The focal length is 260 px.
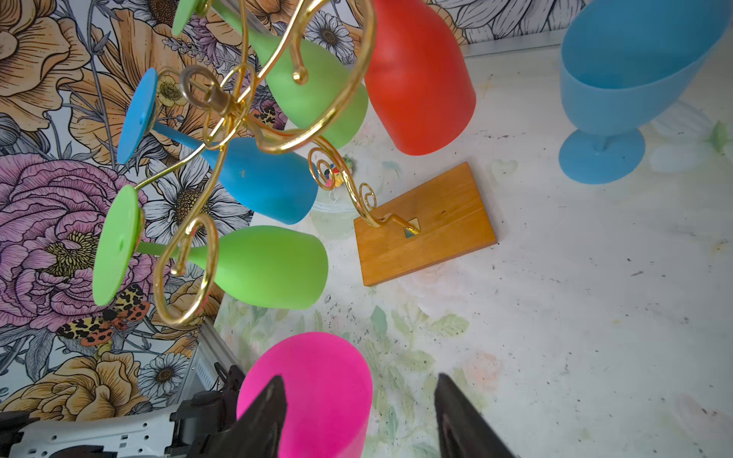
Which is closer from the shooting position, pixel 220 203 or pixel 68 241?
pixel 68 241

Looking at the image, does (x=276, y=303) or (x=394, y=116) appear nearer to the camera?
(x=394, y=116)

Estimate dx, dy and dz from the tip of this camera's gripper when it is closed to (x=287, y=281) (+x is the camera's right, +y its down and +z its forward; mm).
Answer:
(-66, -16, 148)

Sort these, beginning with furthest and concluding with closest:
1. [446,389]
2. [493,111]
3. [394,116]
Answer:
[493,111] → [394,116] → [446,389]

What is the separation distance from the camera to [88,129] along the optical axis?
1.625 feet

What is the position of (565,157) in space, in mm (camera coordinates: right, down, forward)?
(261, -100, 323)

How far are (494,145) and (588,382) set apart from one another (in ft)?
0.97

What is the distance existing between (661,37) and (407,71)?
19.9 centimetres

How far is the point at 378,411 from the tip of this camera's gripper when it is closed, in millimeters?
363

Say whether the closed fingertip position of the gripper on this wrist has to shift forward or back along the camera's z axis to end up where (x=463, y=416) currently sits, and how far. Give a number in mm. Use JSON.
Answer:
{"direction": "back", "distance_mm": 24}

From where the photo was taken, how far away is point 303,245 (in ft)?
0.85

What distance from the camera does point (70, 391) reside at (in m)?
0.58

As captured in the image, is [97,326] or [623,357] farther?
[97,326]

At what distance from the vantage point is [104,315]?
23.27 inches

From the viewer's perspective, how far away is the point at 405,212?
16.46 inches

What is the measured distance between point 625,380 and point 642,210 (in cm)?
16.7

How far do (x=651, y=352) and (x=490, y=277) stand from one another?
15.5 cm

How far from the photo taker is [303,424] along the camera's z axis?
117mm

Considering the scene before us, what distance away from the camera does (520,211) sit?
0.34 metres

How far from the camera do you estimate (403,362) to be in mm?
392

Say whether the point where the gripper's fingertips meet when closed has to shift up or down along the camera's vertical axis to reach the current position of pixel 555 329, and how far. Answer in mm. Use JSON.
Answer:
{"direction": "down", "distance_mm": 43}

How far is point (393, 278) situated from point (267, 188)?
239 millimetres

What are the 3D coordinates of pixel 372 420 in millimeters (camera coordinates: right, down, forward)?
(22, 259, 402)

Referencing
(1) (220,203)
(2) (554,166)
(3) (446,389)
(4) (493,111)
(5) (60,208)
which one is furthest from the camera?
(1) (220,203)

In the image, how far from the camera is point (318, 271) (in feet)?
0.87

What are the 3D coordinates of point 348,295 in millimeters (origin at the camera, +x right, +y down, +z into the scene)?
(-19, 92, 477)

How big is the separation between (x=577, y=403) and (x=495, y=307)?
0.379 feet
